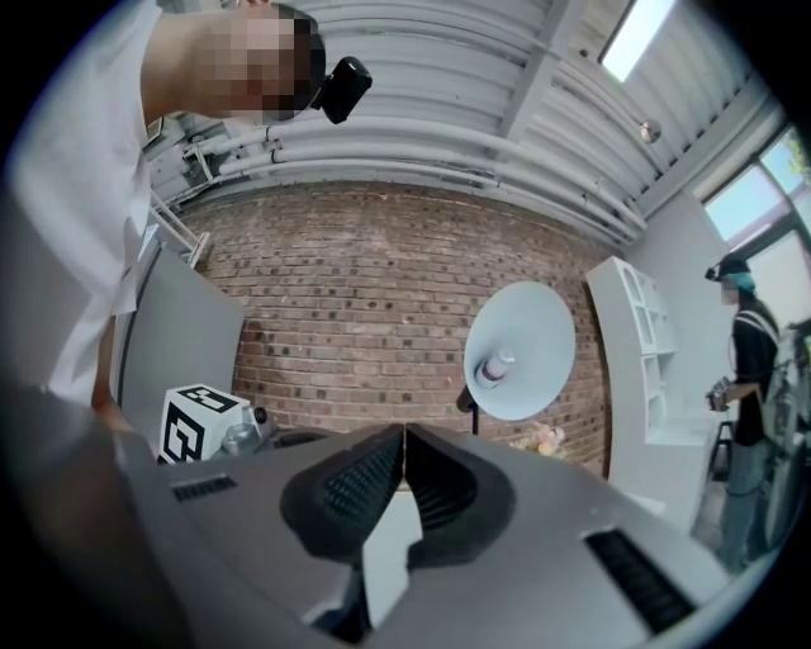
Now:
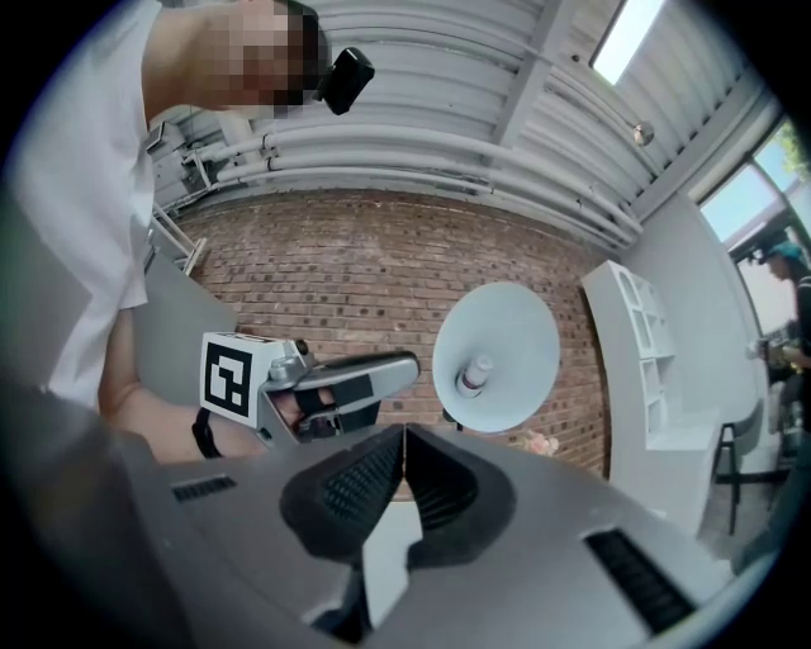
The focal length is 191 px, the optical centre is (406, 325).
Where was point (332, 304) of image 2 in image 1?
[340, 298]
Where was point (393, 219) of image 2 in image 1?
[399, 212]
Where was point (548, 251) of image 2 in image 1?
[553, 245]
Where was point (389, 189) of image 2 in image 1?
[395, 181]
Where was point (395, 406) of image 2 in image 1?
[405, 397]
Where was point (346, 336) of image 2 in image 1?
[355, 329]
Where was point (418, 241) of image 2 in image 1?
[425, 234]
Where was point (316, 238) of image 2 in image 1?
[322, 231]
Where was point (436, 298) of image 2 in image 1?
[444, 291]
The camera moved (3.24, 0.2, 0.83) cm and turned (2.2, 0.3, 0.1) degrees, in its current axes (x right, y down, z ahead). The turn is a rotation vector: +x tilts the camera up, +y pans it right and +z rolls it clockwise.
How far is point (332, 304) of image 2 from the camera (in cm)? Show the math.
In image 1: (340, 298)
Lens distortion: small
Corrected for the turn = (340, 298) rotated by (-2.2, -0.3, -0.1) degrees = (339, 306)
Parallax in x = 339 - 332 = 7 px, too small to triangulate
Depth by eye ≈ 86.6 cm
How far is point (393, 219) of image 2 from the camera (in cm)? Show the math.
In image 1: (399, 212)
Lens distortion: too large to triangulate
Depth by eye ≈ 109.5 cm
